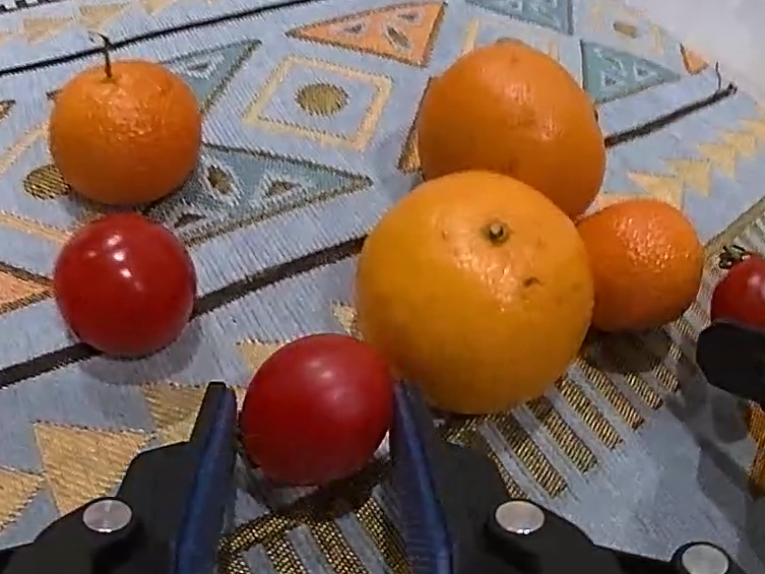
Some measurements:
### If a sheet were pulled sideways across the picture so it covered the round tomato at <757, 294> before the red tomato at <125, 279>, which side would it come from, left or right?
right

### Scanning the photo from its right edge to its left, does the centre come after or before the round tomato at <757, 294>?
after

